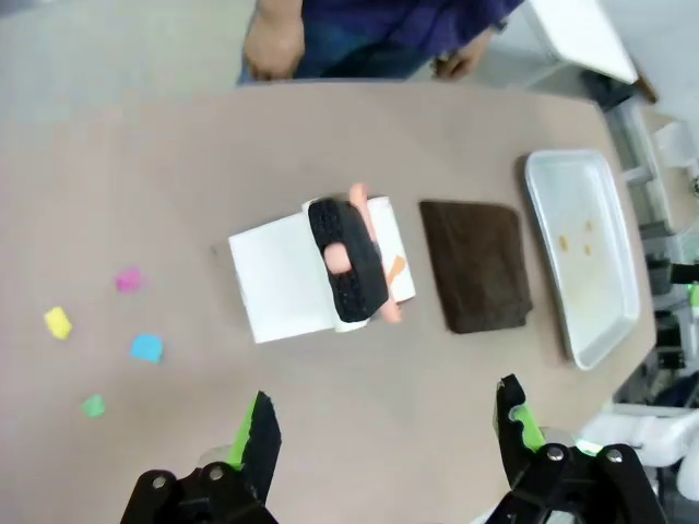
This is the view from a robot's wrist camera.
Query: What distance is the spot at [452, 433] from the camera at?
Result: 449 mm.
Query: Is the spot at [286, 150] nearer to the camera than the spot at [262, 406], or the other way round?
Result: The spot at [262, 406].
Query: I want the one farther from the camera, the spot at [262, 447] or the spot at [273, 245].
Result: The spot at [273, 245].
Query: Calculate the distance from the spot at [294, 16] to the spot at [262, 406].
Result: 478 mm.
